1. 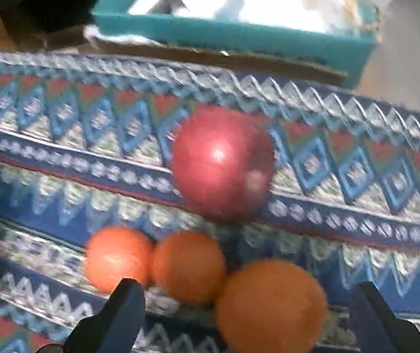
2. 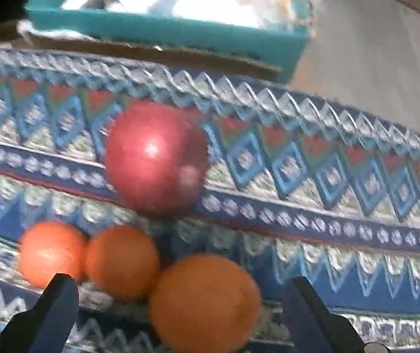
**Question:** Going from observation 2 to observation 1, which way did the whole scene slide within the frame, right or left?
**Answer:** right

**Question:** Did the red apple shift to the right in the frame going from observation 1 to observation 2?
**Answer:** no

